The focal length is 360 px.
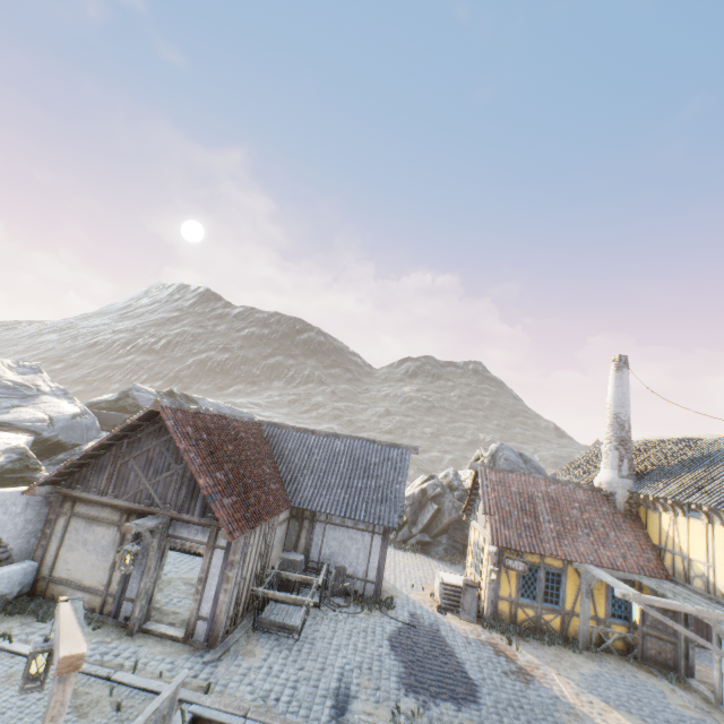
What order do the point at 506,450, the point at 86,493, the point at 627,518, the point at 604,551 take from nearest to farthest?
the point at 86,493
the point at 604,551
the point at 627,518
the point at 506,450

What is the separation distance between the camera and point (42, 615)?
9328mm

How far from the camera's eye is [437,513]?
23359 mm

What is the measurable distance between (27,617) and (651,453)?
24589 millimetres

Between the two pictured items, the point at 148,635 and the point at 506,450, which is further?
the point at 506,450

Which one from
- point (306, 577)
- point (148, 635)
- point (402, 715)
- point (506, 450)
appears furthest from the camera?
point (506, 450)

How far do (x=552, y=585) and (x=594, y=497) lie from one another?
15.0ft

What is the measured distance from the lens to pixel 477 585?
1524 cm

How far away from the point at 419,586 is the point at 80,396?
8835cm

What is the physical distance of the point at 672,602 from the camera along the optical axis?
11.0 m

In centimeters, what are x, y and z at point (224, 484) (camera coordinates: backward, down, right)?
(-1043, 354, -396)

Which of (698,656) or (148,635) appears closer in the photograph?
(148,635)

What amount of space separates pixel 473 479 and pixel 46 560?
16.1 meters

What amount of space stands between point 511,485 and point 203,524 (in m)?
12.9

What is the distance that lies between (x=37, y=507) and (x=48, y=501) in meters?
0.27

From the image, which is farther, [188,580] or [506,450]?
[506,450]

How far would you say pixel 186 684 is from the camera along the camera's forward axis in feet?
26.5

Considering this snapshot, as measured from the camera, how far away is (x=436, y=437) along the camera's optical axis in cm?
7800

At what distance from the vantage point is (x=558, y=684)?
1072 cm

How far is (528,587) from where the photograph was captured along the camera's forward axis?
1409 cm

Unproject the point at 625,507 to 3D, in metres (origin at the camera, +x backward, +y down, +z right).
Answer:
(-15.72, 6.31, 11.42)

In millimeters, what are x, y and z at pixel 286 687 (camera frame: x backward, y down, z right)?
(-8586, 7714, -1784)

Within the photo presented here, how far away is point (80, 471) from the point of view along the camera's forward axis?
34.6 ft
